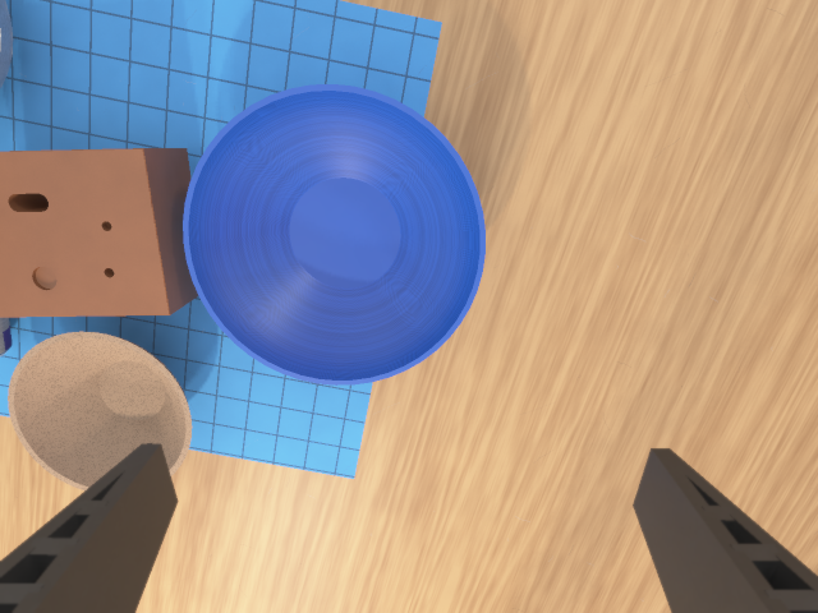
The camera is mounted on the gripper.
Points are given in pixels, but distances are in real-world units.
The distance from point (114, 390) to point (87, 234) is 14.7 cm.
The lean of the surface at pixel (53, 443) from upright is 36 degrees.
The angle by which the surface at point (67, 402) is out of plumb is 42 degrees.
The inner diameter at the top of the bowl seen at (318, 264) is 18.1 cm.
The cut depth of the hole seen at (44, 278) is 0.3 cm.
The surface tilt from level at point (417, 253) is 37 degrees.
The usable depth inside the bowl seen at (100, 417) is 4.3 cm.
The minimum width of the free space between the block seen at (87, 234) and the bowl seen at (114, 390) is 1.5 cm.
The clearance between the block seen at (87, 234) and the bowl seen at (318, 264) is 1.2 cm.
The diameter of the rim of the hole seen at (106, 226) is 0.6 cm.
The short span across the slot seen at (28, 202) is 1.1 cm.
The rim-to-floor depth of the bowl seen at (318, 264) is 4.9 cm.
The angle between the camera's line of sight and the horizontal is 73 degrees.
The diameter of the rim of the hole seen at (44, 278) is 1.5 cm.
